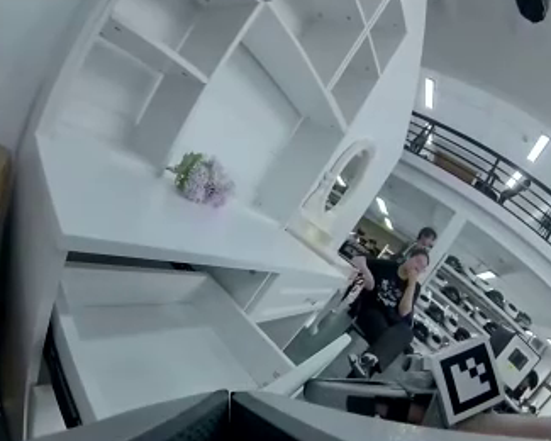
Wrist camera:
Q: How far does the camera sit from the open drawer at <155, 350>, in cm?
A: Estimated at 33.7 cm.
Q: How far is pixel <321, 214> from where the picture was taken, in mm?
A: Maybe 1939 mm.
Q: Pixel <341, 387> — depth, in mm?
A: Looks like 222 mm.
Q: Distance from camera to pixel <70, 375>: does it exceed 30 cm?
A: no
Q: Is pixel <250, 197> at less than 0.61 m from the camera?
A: no
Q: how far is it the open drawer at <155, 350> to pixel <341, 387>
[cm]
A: ~28.6 cm
